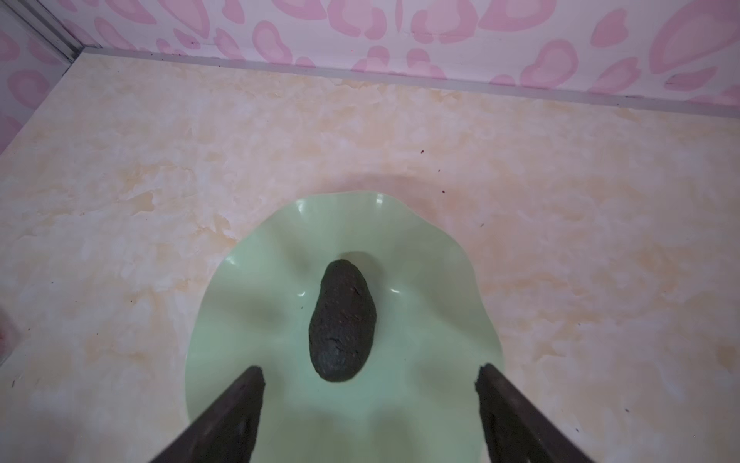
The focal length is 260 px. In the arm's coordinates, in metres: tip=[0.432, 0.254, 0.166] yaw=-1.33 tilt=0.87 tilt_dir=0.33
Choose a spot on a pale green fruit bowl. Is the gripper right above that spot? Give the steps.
Pale green fruit bowl: at (402, 413)
Going straight down, the gripper lands at: (382, 360)
Gap right in the image ≈ 0.015 m
Gap up in the image ≈ -0.037 m
Image right, in the arm's axes = (cos(yaw), sin(yaw)) = (cos(-1.33), sin(-1.33)) = (0.238, -0.971)
Image up, in the arm's axes = (-sin(yaw), cos(yaw)) = (0.971, 0.238)
Move = gap right × image right + gap up × image up = 0.015 × (0.238, -0.971) + (-0.037) × (0.971, 0.238) = (-0.032, -0.023) m
Goal = tip + move = (0.432, 0.254) + (-0.032, -0.023) = (0.400, 0.231) m
Distance to move = √((-0.032)² + (-0.023)²) = 0.039 m
Lined up (within 0.02 m)? 0.039 ≥ 0.02, so no
